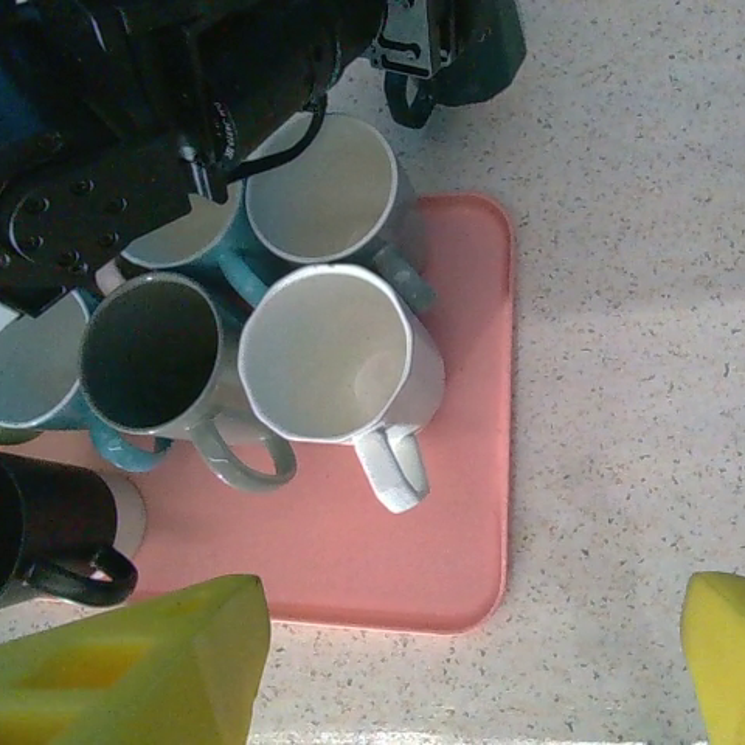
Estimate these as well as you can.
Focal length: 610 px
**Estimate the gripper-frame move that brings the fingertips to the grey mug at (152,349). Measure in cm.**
17.2cm left, 5.9cm down, 23.2cm forward.

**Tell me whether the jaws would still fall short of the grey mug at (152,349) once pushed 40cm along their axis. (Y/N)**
N

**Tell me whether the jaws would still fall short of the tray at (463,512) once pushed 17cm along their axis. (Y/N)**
Y

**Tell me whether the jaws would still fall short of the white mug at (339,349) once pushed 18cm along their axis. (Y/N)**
Y

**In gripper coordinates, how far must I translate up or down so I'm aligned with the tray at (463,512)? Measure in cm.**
15.9cm down.

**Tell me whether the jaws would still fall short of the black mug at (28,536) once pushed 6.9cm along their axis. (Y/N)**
Y

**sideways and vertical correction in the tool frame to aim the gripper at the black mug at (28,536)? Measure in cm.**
22.0cm left, 13.1cm down.

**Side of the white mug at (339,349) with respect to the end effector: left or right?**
Left.

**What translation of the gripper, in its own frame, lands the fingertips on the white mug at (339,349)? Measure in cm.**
7.4cm left, 6.6cm down, 24.9cm forward.

